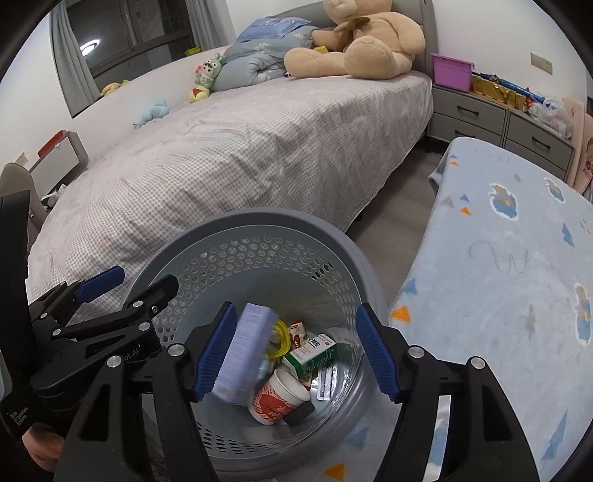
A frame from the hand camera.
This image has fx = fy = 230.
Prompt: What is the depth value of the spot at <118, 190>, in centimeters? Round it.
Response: Approximately 31cm.

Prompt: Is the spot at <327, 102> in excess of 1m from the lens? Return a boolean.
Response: False

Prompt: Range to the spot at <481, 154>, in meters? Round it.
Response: Approximately 0.31m.

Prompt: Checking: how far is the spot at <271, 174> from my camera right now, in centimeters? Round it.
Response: Approximately 39cm.

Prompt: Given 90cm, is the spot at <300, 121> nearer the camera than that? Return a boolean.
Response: True

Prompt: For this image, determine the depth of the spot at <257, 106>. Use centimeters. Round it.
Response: Approximately 47cm.

